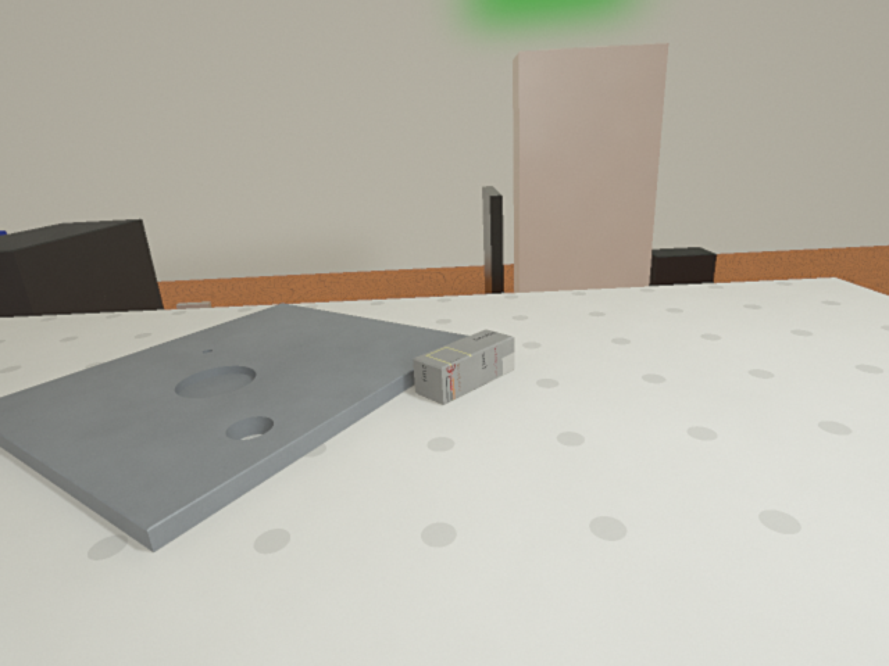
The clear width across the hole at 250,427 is 1.9 centimetres.
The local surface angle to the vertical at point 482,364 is 0 degrees.
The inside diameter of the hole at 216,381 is 3.8 centimetres.
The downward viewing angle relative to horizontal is 20 degrees.
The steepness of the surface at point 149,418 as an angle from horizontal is 0 degrees.
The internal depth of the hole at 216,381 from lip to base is 0.5 centimetres.
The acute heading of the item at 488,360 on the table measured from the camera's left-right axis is 45 degrees.
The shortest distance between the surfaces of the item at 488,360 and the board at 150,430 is 0.7 centimetres.
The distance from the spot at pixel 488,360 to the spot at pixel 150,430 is 15.3 centimetres.
